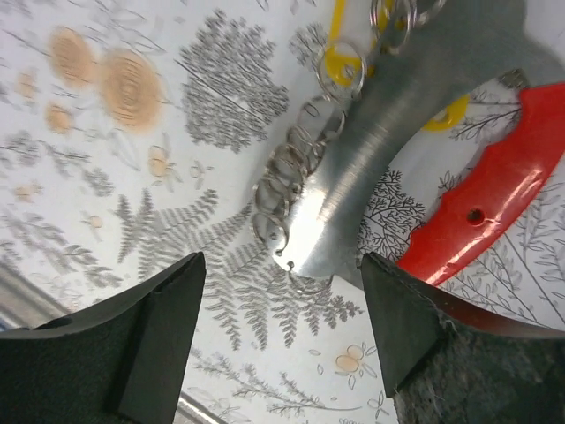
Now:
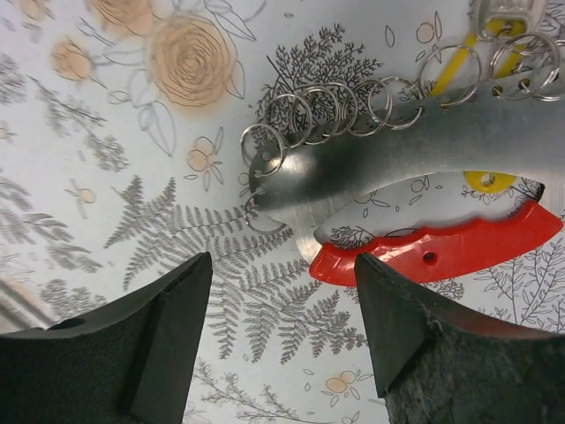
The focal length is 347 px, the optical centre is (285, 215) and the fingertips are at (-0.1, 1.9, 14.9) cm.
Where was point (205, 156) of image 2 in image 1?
[161, 162]
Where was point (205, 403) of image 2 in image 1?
[236, 398]
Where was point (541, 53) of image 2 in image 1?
out of view
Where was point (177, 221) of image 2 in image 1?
[160, 225]
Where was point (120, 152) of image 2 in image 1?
[106, 178]
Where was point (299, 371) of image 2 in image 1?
[306, 353]
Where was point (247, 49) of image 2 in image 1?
[161, 61]
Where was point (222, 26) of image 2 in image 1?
[139, 50]
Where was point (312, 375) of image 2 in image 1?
[320, 356]
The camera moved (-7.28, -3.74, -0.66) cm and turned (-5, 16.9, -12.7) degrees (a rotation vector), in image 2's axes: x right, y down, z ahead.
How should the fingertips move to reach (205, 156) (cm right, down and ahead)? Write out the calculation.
In image 1: (161, 162)
Lens distortion: small
Corrected for the turn = (161, 162) rotated by (5, -16.9, 12.7) degrees = (46, 75)
Disparity in x = 46 - 205 = -159 px
Pixels from centre = 46 - 285 = -239 px
Depth = (focal length * move right - pixels from centre * move ahead) / disparity = (347 * (-7.28) - (-239) * (-0.66)) / (-159) = (-2526.16 - 157.74) / (-159) = -2683.9 / (-159) = 16.9 cm
Right of the camera = (x - centre x) * depth / focal length = (205 - 285) * 16.9 / 347 = -3.9 cm
Down from the camera = (y - centre y) * depth / focal length = (156 - 215) * 16.9 / 347 = -2.9 cm
Offset = (right, down, depth) - fingertips = (-3.9, -2.9, 16.9) - (-0.1, 1.9, 14.9) = (-3.8, -4.8, 2.0) cm
Is that point where the fingertips would close? no
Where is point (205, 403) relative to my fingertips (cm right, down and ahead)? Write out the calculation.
In image 1: (236, 398)
Lens distortion: small
Corrected for the turn = (236, 398) rotated by (5, -16.9, 12.7) degrees = (89, 350)
Disparity in x = 89 - 205 = -116 px
Pixels from centre = 89 - 285 = -196 px
Depth = (focal length * move right - pixels from centre * move ahead) / disparity = (347 * (-7.28) - (-196) * (-0.66)) / (-116) = (-2526.16 - 129.36) / (-116) = -2655.52 / (-116) = 22.9 cm
Right of the camera ~ -5.4 cm
Down from the camera ~ 12.5 cm
Offset = (right, down, depth) - fingertips = (-5.4, 12.5, 22.9) - (-0.1, 1.9, 14.9) = (-5.3, 10.6, 8.0) cm
Is that point where the fingertips would close? no
